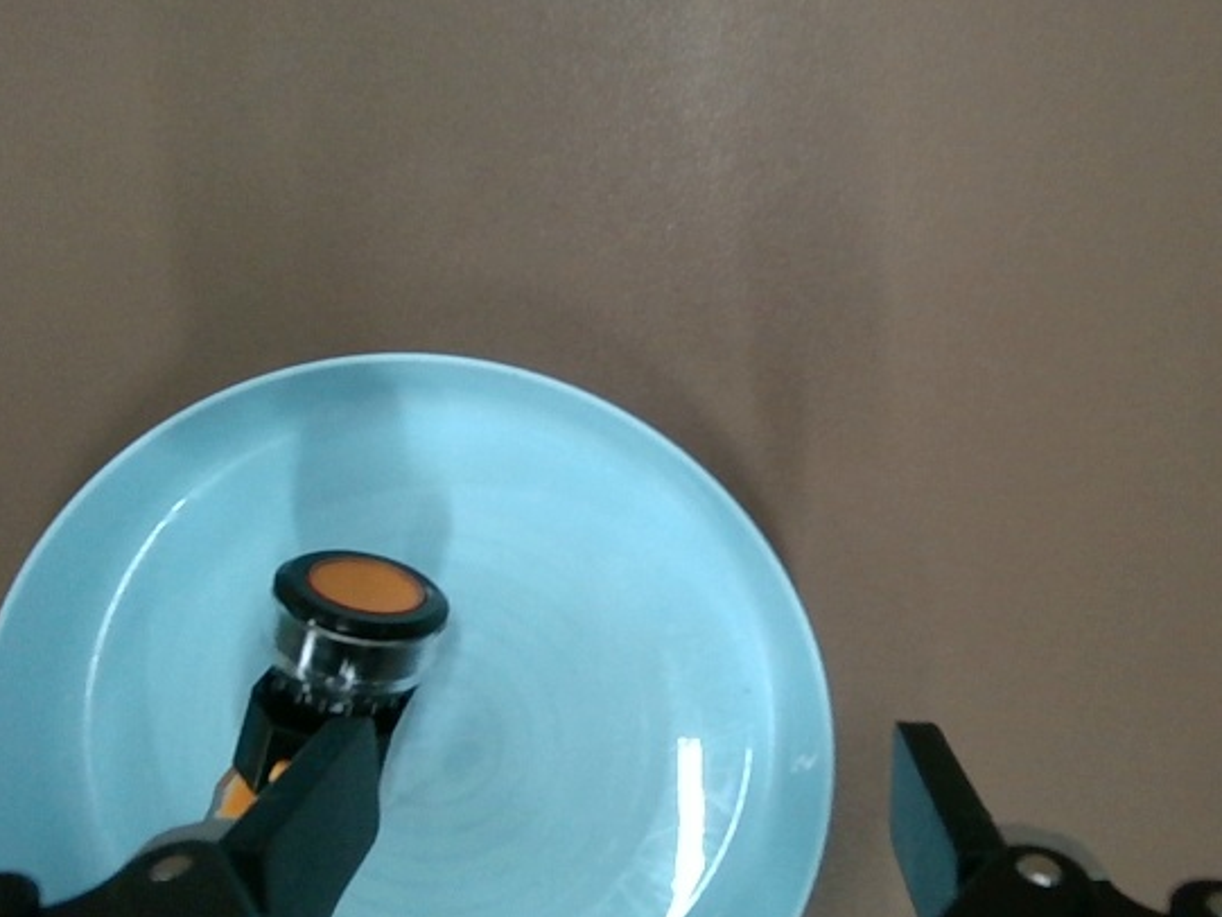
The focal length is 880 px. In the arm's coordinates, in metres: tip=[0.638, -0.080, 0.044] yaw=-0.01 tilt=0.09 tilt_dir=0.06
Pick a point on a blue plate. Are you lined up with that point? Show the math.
Blue plate: pixel (608, 780)
Going straight down, the gripper lands at: (629, 684)
Error right in the image ~ -0.006 m
Error up in the image ~ -0.024 m
Image right, in the arm's axes = (cos(yaw), sin(yaw)) = (cos(-0.01), sin(-0.01)) = (1.000, -0.010)
Image up, in the arm's axes = (-sin(yaw), cos(yaw)) = (0.010, 1.000)
Move = error right * image right + error up * image up = -0.006 * (1.000, -0.010) + (-0.024) * (0.010, 1.000) = (-0.006, -0.024) m
New position = tip + move = (0.638, -0.080) + (-0.006, -0.024) = (0.632, -0.104) m
Distance to move = sqrt((-0.006)**2 + (-0.024)**2) = 0.025 m
Lined up (within 0.02 m)? 0.025 >= 0.02, so no
